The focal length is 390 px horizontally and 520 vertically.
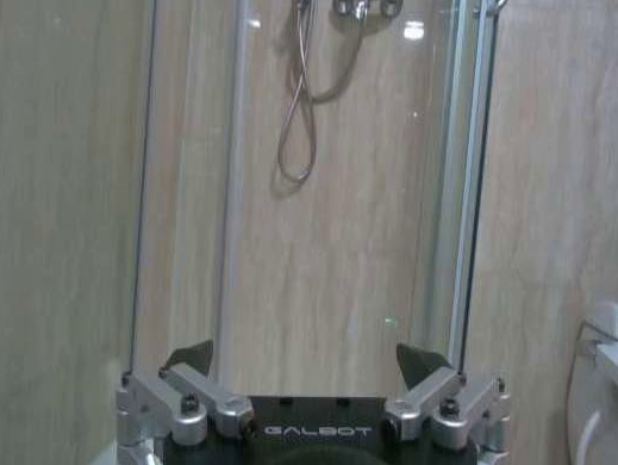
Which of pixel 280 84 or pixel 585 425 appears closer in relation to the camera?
pixel 585 425

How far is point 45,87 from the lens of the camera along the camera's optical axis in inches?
20.00

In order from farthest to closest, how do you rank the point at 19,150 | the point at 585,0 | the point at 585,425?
the point at 585,0 → the point at 585,425 → the point at 19,150

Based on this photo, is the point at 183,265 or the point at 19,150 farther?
the point at 183,265

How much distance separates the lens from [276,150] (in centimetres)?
126.9

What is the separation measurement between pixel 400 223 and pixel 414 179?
0.364ft

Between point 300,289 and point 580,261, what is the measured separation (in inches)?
32.29

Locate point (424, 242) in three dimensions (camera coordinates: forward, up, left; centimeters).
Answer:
(121.2, -2.2, -35.3)

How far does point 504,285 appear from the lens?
119.2 cm

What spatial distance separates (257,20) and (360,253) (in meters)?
0.666

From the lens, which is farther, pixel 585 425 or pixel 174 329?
pixel 174 329

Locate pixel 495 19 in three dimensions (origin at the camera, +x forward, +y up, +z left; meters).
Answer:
(0.784, 0.316, -0.369)

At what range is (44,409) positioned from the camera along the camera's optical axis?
532 millimetres

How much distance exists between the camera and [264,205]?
127.6 centimetres

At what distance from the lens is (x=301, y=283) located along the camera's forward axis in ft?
4.141

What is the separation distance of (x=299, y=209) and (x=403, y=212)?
325mm

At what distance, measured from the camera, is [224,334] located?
1275 millimetres

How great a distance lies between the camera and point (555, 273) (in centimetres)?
117.4

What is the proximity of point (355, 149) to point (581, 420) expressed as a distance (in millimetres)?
811

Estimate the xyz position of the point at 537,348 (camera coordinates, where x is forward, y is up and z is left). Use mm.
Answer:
(1181, -255, -670)

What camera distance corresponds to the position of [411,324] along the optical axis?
1.221 metres

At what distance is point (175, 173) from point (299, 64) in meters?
0.489

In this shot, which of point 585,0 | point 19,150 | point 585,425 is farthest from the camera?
point 585,0
